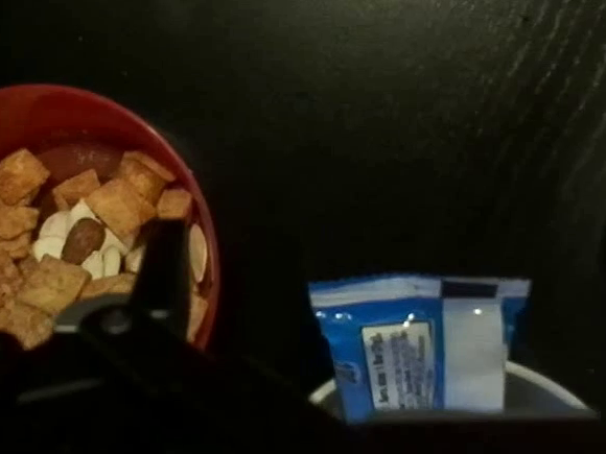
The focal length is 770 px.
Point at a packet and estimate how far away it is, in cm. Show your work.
Pixel: (419, 329)
Opposite edges: (330, 351), (512, 338)
Apparent size = √((512 − 330)² + (351 − 338)²) = 182 px
Real size ≈ 4.4 cm
Depth = focal length × real size ÷ apparent size = 770 × 4.4 ÷ 182 = 18.6 cm
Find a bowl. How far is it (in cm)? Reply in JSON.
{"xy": [70, 125], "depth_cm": 27.7}
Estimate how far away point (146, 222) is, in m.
0.262
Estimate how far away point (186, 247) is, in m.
0.148
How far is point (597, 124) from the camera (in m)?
0.268
